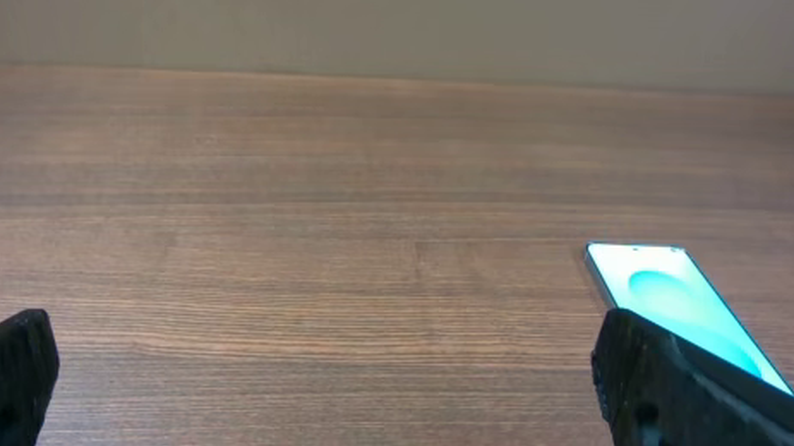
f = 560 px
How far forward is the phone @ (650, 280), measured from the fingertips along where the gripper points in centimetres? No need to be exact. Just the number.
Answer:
21
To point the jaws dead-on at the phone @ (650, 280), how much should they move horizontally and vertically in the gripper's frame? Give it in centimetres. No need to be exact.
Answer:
right: 20 / down: 16
